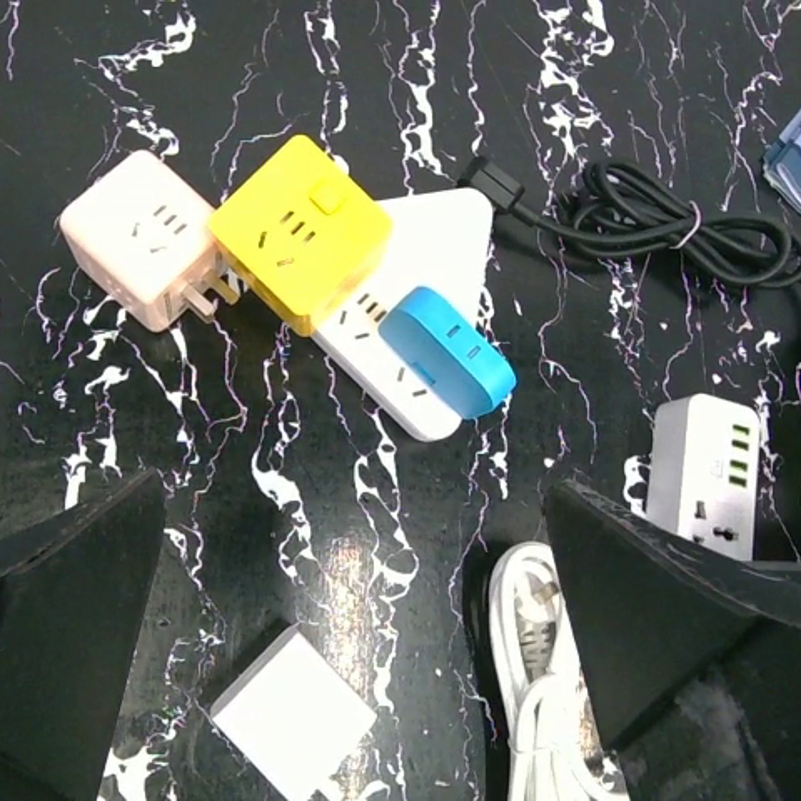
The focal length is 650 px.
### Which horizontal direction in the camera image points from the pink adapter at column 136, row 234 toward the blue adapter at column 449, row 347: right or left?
Right

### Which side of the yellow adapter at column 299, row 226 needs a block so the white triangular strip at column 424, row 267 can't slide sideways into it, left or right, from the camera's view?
Right

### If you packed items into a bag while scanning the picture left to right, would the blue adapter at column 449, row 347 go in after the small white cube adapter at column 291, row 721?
Yes

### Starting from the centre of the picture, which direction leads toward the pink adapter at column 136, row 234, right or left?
Left

